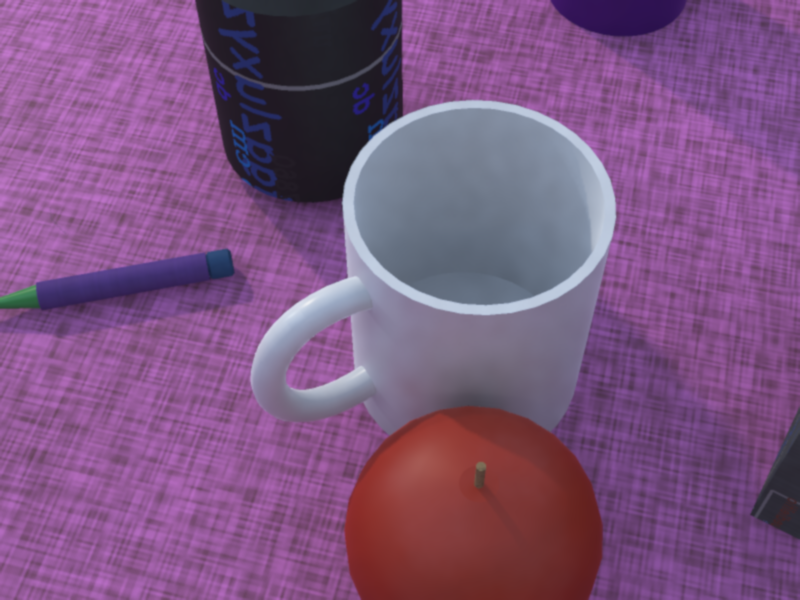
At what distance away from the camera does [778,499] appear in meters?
0.348

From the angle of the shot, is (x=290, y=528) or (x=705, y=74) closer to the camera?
(x=290, y=528)

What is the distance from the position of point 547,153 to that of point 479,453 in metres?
0.096

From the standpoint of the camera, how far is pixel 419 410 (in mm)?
352

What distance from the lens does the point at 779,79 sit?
46.7 cm

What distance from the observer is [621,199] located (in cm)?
43.4

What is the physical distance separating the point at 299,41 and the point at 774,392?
0.631 ft

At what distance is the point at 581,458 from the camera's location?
375mm

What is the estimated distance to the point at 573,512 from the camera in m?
0.303

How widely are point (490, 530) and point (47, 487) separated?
6.09 inches

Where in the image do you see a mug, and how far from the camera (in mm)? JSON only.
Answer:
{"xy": [461, 241], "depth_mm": 396}

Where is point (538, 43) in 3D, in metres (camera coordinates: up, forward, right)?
(0.105, 0.479, 0.057)

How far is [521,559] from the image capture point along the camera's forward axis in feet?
0.960

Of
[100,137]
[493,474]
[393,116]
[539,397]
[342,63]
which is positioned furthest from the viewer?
[100,137]

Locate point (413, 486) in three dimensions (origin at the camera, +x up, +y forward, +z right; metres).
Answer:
(-0.048, 0.301, 0.003)

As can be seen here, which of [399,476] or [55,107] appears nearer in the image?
[399,476]

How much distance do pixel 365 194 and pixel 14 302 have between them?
0.458 feet

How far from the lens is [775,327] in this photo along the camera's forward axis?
0.402 meters
